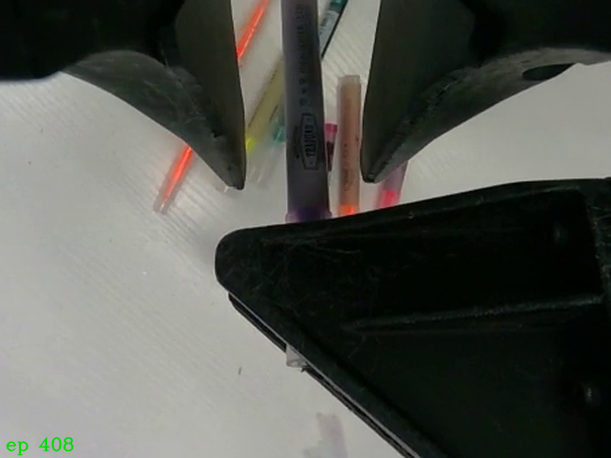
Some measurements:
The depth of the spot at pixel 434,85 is 8cm.
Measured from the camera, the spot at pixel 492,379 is 10cm away.
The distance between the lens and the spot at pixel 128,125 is 30cm.
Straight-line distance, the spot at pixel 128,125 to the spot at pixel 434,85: 25cm.
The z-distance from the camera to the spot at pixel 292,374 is 36cm.
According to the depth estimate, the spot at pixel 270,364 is 35cm from the camera.
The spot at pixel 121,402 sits 33cm from the camera.
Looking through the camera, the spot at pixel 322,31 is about 31cm away.
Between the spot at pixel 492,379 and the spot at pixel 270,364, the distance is 26cm.
